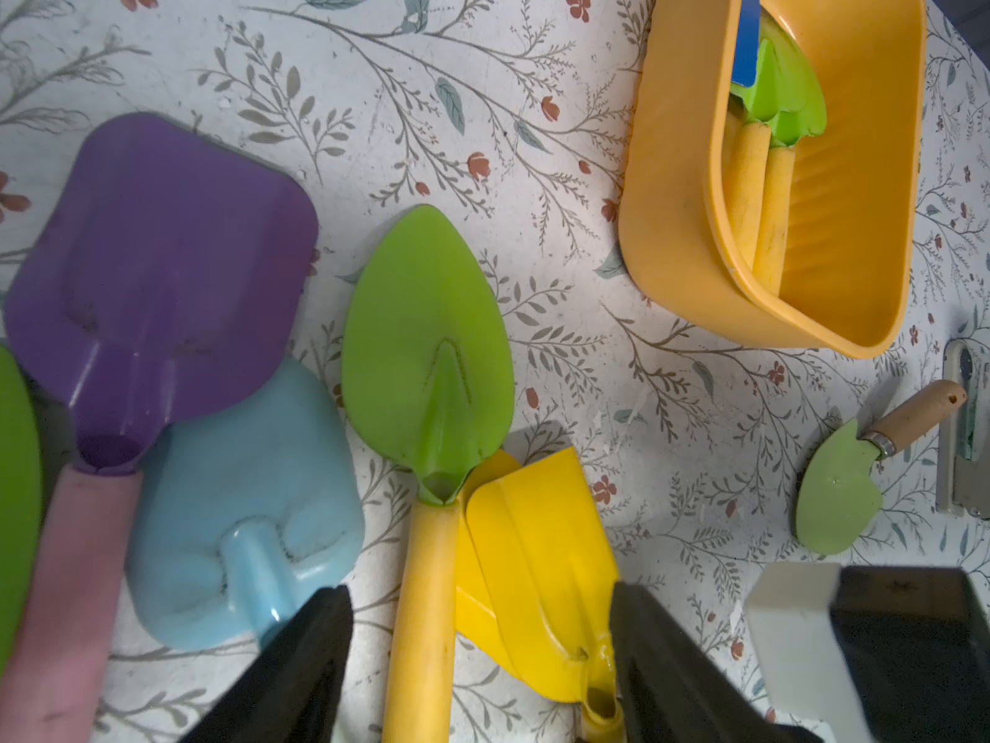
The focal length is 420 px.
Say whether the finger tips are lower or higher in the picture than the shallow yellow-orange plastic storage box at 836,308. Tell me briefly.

In the picture, the finger tips appear lower than the shallow yellow-orange plastic storage box at 836,308.

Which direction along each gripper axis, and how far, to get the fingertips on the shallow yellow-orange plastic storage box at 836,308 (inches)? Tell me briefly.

Travel 8.4 in right, 0.3 in up and 6.8 in forward.

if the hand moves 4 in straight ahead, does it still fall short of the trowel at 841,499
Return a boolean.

True

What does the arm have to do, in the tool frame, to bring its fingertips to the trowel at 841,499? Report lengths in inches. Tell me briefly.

You'd move 10.2 in right, 4.7 in down and 6.3 in forward.

